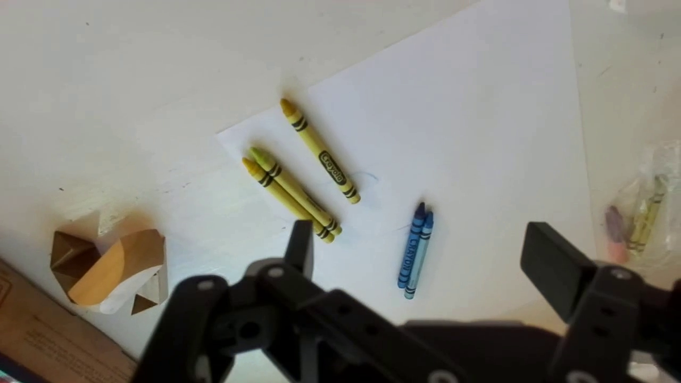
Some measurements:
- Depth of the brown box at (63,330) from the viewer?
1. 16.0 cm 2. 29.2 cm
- 2
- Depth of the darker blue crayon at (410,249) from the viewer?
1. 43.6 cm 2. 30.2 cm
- 2
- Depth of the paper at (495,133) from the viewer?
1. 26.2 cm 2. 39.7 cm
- 1
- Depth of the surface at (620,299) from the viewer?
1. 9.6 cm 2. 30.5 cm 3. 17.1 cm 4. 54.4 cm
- 1
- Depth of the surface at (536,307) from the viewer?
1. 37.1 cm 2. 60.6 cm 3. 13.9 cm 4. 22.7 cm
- 1
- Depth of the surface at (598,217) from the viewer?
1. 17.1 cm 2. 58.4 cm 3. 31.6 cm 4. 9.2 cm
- 3
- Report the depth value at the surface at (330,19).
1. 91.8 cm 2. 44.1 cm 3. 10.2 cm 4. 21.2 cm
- 4
